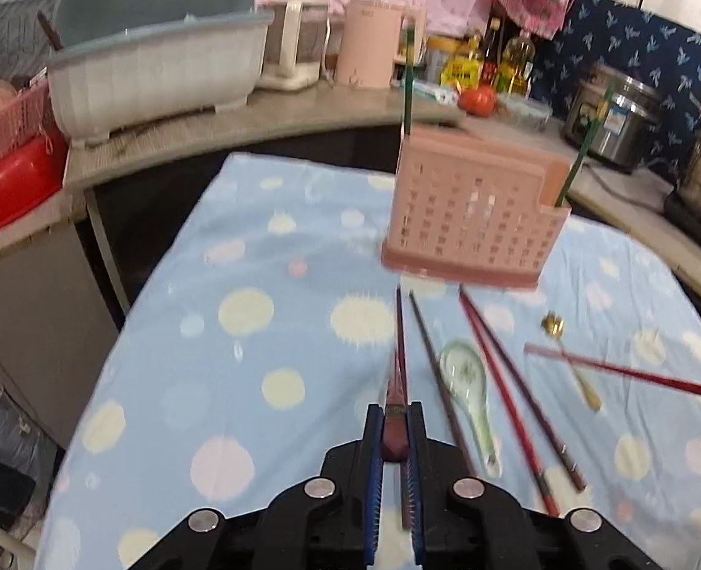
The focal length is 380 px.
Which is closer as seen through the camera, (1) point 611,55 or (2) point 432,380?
(2) point 432,380

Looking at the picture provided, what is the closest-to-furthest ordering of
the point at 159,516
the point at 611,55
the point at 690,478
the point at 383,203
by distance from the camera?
the point at 159,516 → the point at 690,478 → the point at 383,203 → the point at 611,55

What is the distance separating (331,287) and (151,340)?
0.598 feet

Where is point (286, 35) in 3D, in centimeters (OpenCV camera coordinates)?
(-14.8, -52.3, 66.8)

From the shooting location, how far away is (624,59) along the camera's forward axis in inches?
32.27

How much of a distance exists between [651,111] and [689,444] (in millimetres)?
874

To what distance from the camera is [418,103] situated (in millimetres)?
805

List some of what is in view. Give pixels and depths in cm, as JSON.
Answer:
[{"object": "pink basket", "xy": [470, 217], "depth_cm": 36.1}, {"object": "dark red chopstick", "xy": [399, 347], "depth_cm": 33.1}, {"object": "gold spoon", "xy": [572, 365], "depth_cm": 32.6}, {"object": "worktop", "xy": [246, 360], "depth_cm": 30.5}, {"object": "bright red chopstick", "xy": [616, 368], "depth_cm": 32.1}, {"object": "white spoon", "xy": [470, 390], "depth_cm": 29.3}]

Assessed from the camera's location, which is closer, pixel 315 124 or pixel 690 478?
pixel 690 478

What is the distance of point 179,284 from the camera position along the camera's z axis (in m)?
0.36

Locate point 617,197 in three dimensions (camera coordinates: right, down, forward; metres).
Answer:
(0.557, -0.200, 0.650)

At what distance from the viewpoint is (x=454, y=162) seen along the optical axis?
0.33 metres

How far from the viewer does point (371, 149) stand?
0.78 metres

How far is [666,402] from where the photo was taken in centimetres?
28.5

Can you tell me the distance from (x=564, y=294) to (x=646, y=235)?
32.1 cm

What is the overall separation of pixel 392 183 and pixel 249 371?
1.139 feet

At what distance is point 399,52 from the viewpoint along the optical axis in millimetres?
830

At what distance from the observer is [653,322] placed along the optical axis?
37.5cm
